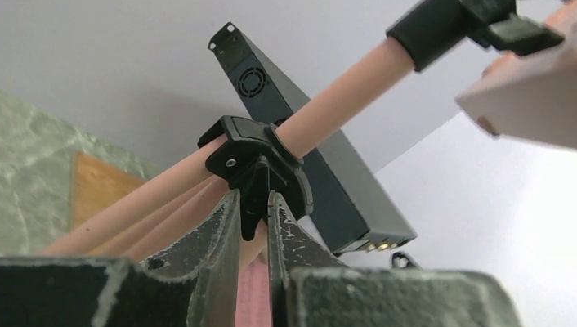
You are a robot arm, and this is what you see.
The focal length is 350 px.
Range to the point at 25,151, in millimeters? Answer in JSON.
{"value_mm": 449}
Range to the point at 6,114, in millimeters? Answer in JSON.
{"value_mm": 458}
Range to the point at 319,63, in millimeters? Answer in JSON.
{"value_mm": 677}
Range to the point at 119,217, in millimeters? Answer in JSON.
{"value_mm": 205}
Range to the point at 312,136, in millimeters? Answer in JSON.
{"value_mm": 220}
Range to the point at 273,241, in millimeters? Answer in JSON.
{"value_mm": 91}
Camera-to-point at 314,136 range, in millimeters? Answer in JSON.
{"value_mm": 220}
